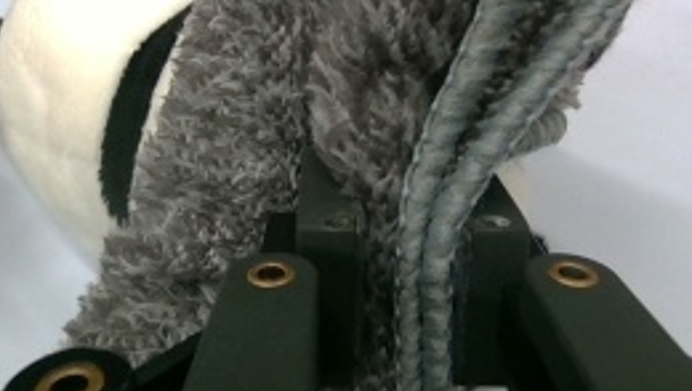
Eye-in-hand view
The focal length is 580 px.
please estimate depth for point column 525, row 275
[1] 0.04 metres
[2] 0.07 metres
2

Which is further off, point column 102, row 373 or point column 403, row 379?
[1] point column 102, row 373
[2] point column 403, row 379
2

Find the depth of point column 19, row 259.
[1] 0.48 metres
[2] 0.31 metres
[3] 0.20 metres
2

